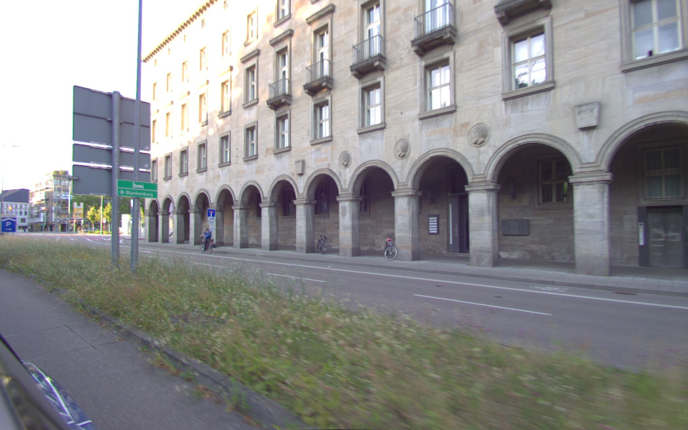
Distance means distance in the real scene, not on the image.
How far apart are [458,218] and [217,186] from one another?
19.0m

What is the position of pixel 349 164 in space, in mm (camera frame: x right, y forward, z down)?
(599, 19079, -2567)

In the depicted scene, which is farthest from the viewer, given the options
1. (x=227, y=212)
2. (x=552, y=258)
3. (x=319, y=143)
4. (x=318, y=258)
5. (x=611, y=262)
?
(x=227, y=212)

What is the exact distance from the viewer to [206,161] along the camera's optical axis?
98.6ft

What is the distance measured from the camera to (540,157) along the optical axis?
1593 centimetres

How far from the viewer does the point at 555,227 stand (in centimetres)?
1548

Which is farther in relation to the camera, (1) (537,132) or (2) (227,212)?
(2) (227,212)

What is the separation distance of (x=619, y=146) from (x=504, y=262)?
582 centimetres

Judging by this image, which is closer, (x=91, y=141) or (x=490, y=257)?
(x=91, y=141)

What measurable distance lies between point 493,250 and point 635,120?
5982 mm

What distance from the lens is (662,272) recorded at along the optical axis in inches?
464

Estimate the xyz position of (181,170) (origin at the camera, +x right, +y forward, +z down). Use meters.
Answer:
(-14.77, 33.53, -3.99)

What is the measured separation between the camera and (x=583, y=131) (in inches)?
472

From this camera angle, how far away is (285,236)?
92.5 ft

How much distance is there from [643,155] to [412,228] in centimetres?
910

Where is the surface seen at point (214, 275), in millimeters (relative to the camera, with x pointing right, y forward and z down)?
(-4105, 11827, 1993)

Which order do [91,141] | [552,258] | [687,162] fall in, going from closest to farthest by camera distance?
[91,141] < [687,162] < [552,258]

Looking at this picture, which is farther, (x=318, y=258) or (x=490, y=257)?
(x=318, y=258)

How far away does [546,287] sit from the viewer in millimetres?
10300

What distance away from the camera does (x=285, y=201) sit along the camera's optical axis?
93.2 ft

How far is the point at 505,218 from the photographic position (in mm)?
16888

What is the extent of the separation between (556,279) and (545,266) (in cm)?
312

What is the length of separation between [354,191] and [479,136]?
7079mm
